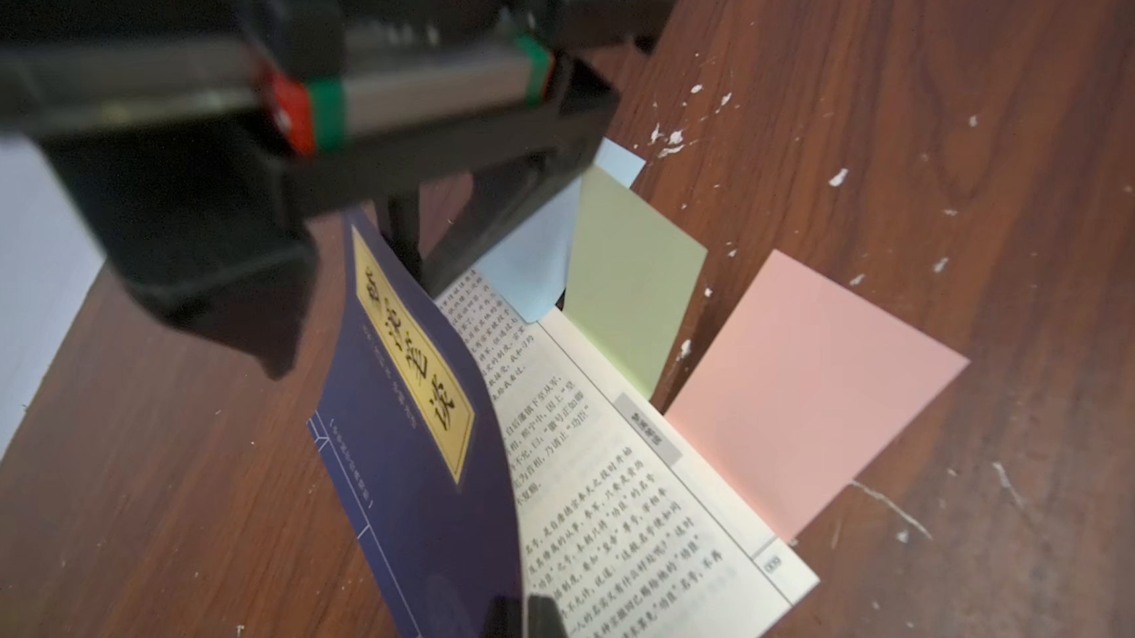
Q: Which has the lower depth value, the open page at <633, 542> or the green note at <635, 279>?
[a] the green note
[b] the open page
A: b
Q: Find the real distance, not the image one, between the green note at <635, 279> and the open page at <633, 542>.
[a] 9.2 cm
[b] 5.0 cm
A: a
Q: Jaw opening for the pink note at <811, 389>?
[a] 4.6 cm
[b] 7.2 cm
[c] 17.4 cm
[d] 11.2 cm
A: b
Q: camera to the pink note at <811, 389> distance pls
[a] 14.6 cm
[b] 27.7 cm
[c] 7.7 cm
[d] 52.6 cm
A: a
